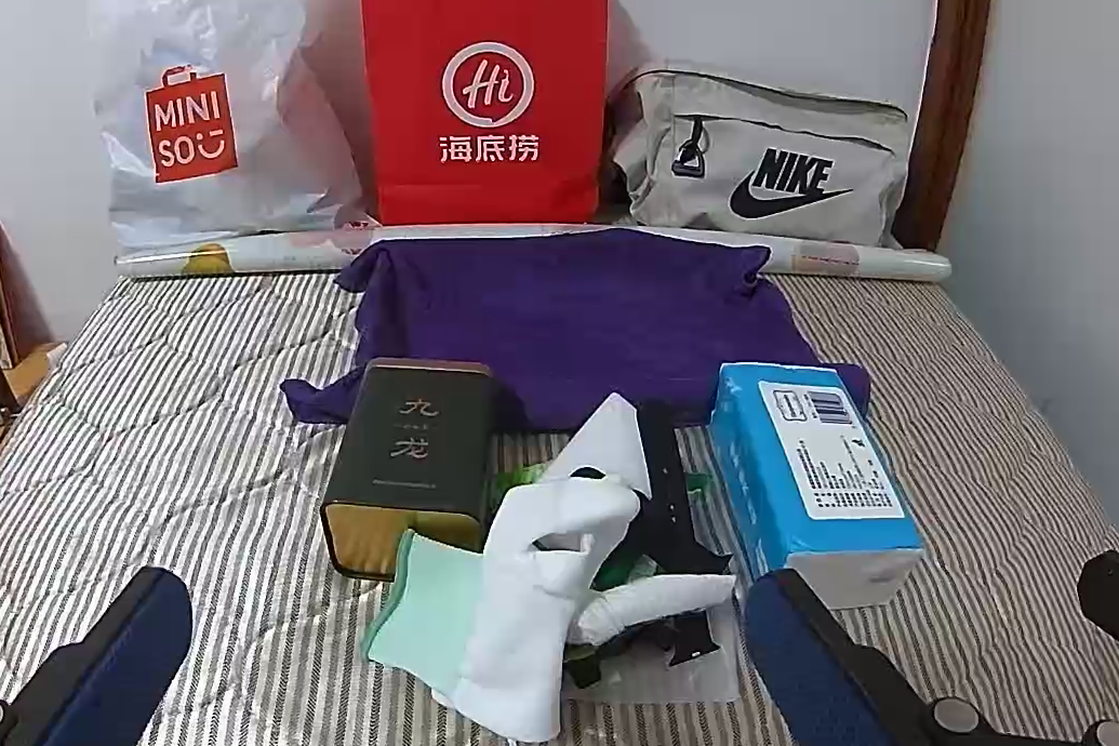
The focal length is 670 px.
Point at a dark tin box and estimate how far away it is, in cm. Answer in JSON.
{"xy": [411, 466], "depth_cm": 33.0}
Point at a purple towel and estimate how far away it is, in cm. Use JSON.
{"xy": [577, 325], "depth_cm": 53.2}
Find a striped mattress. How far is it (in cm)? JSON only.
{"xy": [223, 413], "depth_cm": 45.9}
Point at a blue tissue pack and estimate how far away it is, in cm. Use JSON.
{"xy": [811, 466], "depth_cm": 33.1}
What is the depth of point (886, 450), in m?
0.42
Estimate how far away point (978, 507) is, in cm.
37.5
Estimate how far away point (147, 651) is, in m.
0.09
